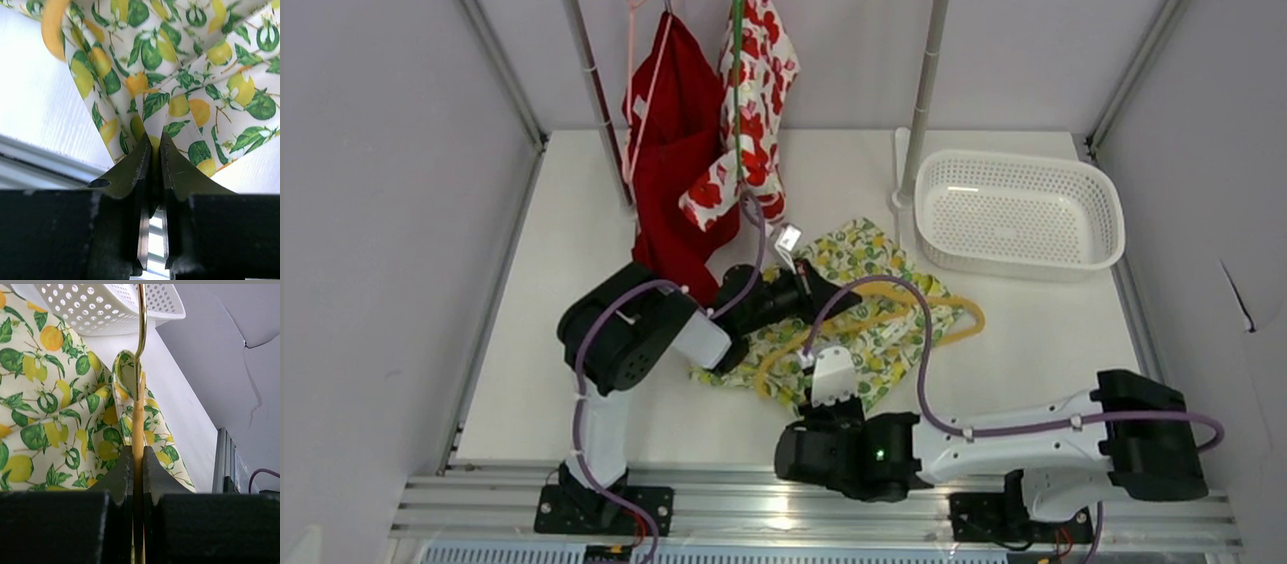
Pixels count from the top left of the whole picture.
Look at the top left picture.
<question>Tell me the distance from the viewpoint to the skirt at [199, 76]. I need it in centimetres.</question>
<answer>19.3 cm</answer>
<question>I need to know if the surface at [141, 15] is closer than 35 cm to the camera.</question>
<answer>Yes</answer>
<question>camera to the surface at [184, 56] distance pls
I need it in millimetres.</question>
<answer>200 mm</answer>
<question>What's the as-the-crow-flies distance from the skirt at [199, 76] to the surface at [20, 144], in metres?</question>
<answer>0.205 m</answer>
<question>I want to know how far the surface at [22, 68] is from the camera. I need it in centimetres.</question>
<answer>25.8 cm</answer>
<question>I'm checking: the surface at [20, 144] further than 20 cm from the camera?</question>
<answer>Yes</answer>
